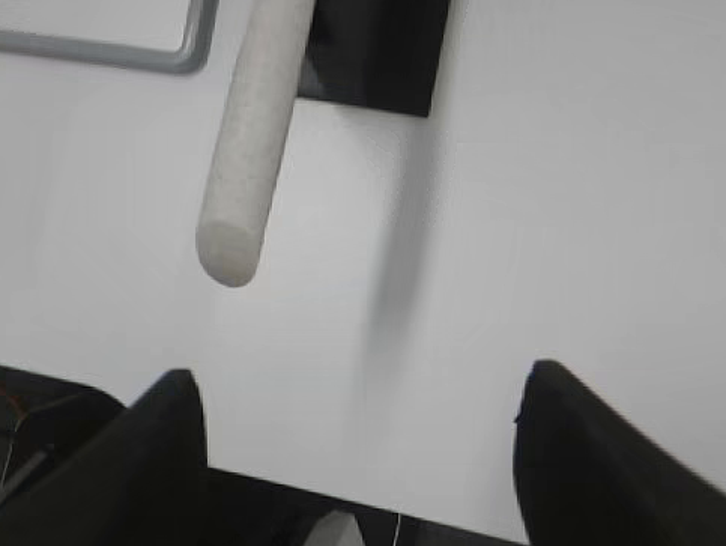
Q1. The surface at (504,405) further away than the surface at (0,444)? True or false?
A1. False.

Q2. Estimate the camera's range to the surface at (62,250). Report lengths in centimeters. Number only.
A2. 37

Q3. Straight-line distance, the surface at (226,417) to the surface at (0,444)? Report lengths in centimeters. Number only.
A3. 108

Q4. Quick one: depth of the surface at (226,417)? Report lengths in centimeters. Number only.
A4. 35

Q5. I want to know how far the surface at (687,316) is from the camera. Report lengths in centimeters. Number only.
A5. 33

Q6. Please report the distance between the lens and the surface at (638,66). Report lengths in centimeters. Number only.
A6. 34

Q7. How far is the surface at (206,152) from where the picture was taken? Report lengths in centimeters. Number only.
A7. 36

